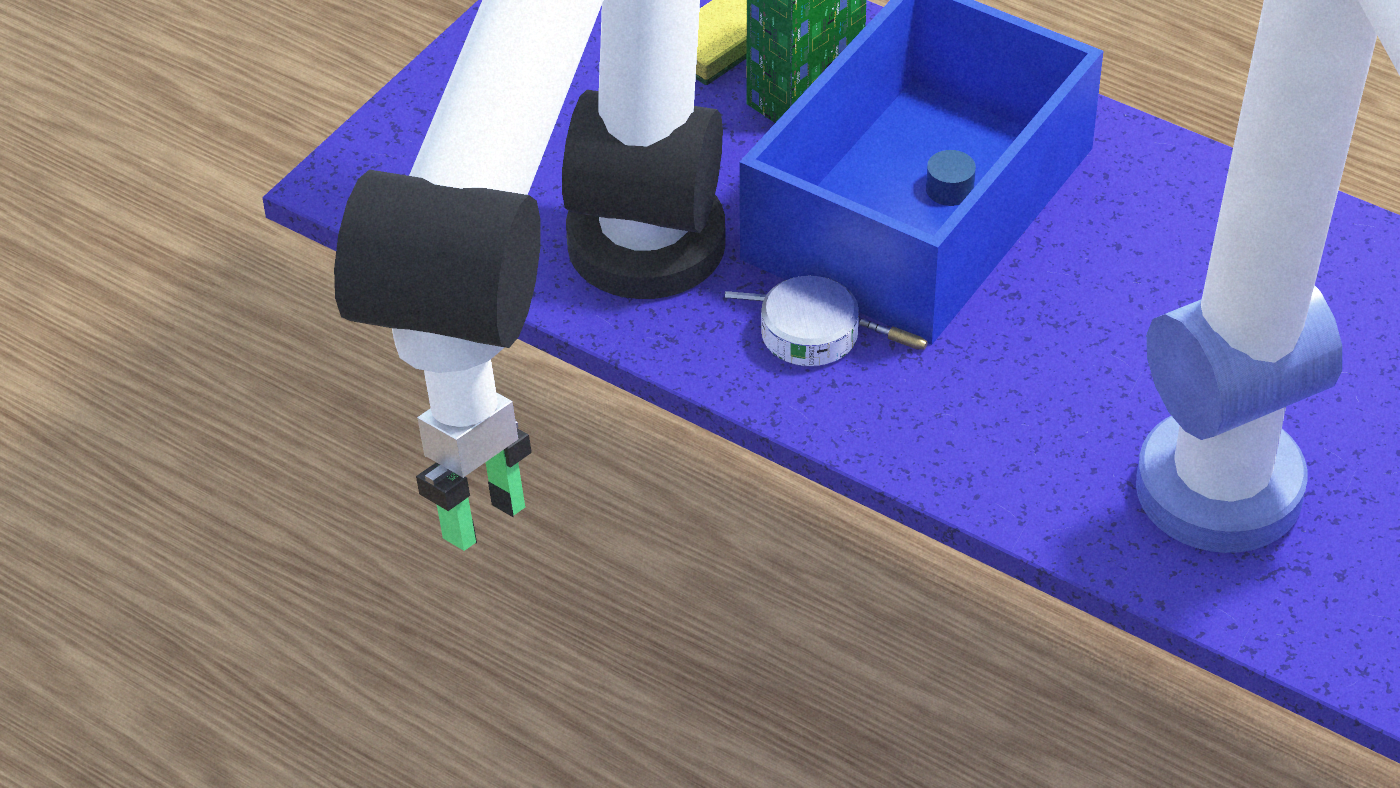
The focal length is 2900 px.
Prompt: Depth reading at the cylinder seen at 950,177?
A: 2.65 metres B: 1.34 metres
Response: A

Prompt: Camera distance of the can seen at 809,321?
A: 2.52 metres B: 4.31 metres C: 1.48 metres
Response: A

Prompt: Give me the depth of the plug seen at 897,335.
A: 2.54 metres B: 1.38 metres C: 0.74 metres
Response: A

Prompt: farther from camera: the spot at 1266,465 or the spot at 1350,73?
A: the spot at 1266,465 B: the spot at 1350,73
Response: A

